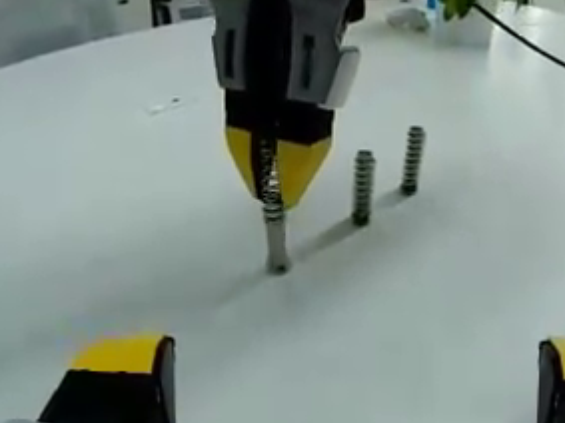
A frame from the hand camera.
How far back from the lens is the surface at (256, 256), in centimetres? 30.1
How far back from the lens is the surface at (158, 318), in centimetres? 25.5
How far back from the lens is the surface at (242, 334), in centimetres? 24.4
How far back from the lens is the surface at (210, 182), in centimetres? 38.4
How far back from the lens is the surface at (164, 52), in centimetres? 80.8
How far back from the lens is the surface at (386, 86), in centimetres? 58.9
